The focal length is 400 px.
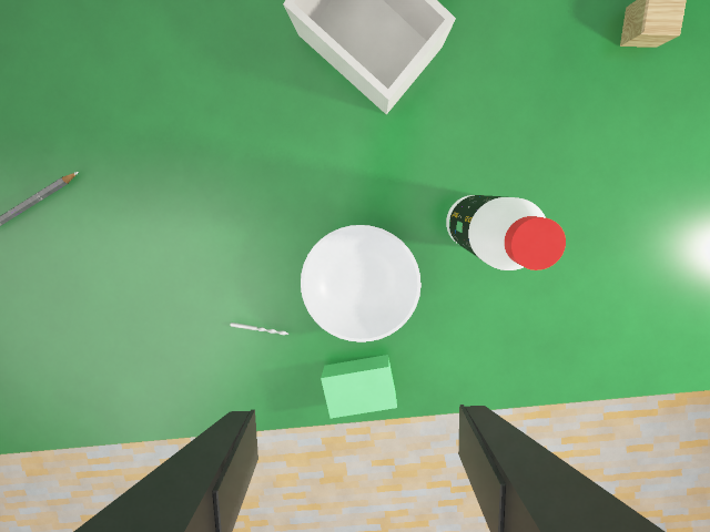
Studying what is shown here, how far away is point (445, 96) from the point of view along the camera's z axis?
0.357 m

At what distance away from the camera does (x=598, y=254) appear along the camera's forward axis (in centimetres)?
37.7

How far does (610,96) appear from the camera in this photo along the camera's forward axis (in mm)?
351

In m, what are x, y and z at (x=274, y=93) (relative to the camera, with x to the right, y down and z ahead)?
(-0.073, -0.156, 0.363)

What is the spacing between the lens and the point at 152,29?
1.174 ft

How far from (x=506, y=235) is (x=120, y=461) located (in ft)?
4.668

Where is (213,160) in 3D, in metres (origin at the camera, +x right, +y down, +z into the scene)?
(-0.133, -0.099, 0.377)

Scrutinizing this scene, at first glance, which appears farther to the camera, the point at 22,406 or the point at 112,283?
the point at 22,406

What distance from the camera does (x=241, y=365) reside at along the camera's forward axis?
416 mm

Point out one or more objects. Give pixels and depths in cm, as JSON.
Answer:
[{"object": "bowl", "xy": [361, 283], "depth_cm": 38.9}, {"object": "bottle", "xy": [506, 232], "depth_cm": 24.3}, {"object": "pencil", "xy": [36, 197], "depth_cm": 38.5}, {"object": "block", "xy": [358, 387], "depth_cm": 38.4}, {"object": "bin", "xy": [374, 40], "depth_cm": 34.8}]

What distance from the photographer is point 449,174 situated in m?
0.370

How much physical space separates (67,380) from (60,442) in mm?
77

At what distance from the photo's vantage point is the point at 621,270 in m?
0.379

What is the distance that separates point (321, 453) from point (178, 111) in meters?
1.083

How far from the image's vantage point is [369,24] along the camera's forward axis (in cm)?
34.6

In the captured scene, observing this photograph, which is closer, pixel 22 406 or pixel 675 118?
pixel 675 118

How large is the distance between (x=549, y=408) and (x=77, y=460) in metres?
1.422

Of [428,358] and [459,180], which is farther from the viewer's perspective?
[428,358]
